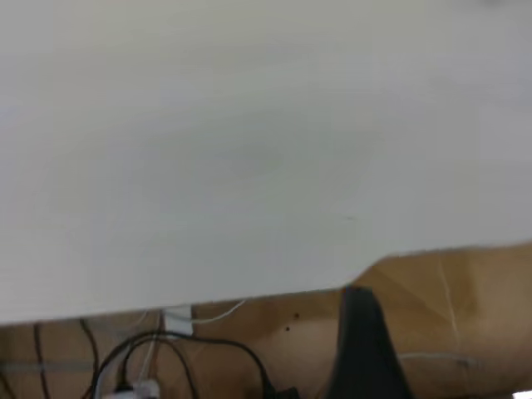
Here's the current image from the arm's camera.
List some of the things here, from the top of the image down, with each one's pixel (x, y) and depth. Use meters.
- white cable: [126, 329], 1.320 m
- black cable: [36, 333], 1.315 m
- black cable: [91, 340], 1.316 m
- white cable: [441, 356], 1.257 m
- white cable: [144, 372], 1.293 m
- black cable: [123, 381], 1.291 m

